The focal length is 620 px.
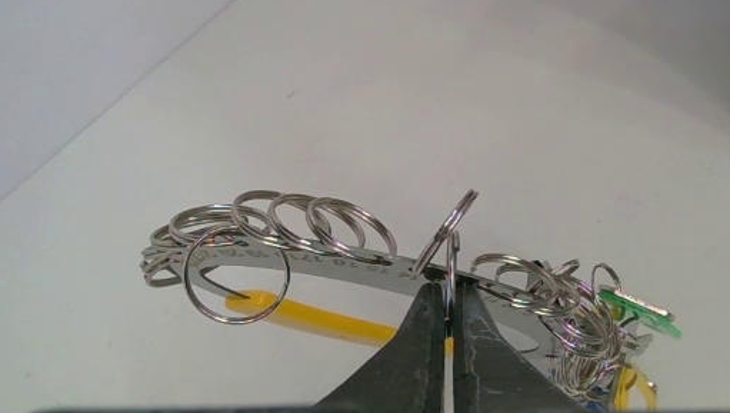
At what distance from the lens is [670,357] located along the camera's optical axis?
10.07 inches

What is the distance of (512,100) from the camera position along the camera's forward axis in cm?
38.2

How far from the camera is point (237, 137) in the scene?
49.6 centimetres

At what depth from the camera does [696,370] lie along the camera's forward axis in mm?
248

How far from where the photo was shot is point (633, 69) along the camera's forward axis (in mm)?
349

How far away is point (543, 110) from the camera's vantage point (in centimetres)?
36.6

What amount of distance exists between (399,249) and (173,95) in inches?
11.95

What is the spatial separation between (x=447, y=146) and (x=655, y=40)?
14.1cm

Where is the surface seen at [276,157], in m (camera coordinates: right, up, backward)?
(-0.062, 0.035, -0.463)

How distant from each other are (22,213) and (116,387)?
23.9 cm

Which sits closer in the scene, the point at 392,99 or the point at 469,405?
the point at 469,405

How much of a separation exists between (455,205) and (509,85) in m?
0.09

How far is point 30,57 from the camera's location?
55.5cm

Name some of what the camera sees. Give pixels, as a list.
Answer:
- yellow band [306, 313]
- green tag [639, 313]
- keyring [276, 255]

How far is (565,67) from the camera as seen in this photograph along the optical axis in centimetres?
37.5

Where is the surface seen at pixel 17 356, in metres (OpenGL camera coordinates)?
(-0.247, -0.109, -0.481)

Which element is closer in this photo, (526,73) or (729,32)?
(729,32)

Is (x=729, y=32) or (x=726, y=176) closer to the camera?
(x=726, y=176)
